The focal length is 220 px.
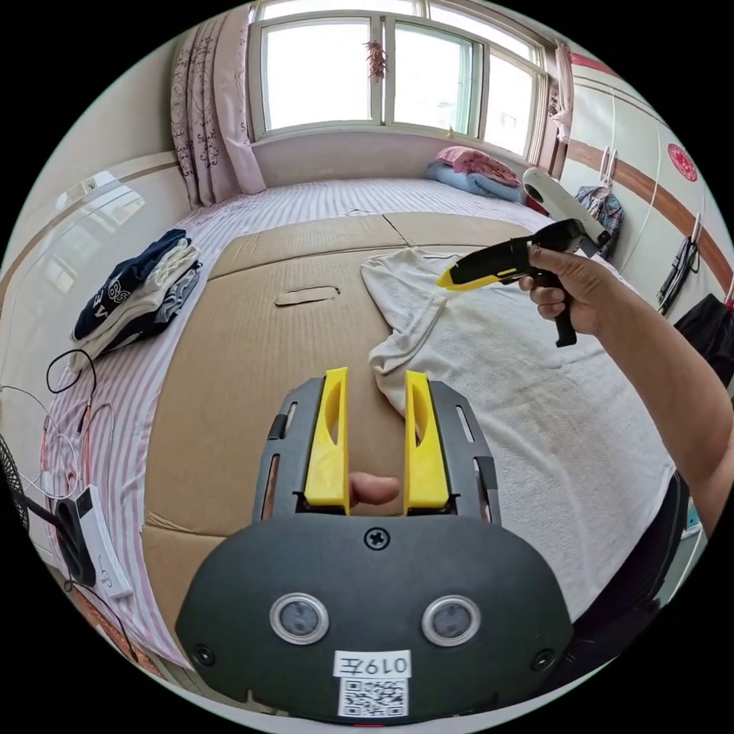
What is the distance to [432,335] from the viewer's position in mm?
385

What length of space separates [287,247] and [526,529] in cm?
89.9

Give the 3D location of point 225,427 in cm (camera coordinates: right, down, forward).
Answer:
(-22.3, 8.4, 28.3)

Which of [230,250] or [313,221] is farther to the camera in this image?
[313,221]

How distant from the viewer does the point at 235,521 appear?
20.9cm

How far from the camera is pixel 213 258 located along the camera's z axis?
0.664 metres

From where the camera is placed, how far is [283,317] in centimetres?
42.2

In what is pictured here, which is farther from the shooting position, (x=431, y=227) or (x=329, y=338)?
(x=431, y=227)

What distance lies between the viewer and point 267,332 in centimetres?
39.7

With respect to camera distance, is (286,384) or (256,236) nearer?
(286,384)

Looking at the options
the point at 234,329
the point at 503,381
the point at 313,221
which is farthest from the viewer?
the point at 313,221

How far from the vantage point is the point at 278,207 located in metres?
1.024

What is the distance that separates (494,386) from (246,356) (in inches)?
17.40

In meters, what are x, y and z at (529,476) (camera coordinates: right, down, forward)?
(0.232, 0.151, 0.240)

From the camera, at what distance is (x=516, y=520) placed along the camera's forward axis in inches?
8.18

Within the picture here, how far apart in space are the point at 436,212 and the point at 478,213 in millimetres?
446

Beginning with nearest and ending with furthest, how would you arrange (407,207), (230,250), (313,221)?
(230,250) < (313,221) < (407,207)

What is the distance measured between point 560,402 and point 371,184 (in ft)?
6.497

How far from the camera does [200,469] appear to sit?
0.793 feet

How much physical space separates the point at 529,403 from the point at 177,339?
77.3 cm

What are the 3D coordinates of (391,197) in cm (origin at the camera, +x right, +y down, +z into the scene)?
(14.4, -112.4, 111.3)

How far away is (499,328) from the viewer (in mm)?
404

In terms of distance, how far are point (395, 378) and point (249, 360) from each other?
26.1 centimetres
